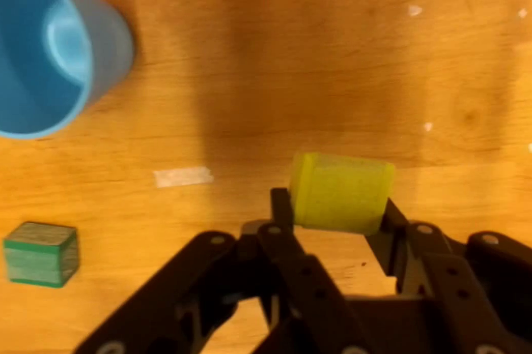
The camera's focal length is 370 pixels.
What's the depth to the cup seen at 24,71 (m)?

The camera is 0.229m from the cup seen at 24,71.

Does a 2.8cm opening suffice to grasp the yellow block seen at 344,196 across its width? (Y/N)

N.

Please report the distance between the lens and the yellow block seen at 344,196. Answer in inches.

It's 5.6in away.

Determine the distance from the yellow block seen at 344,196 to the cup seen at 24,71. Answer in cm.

I'd say 21.1cm.

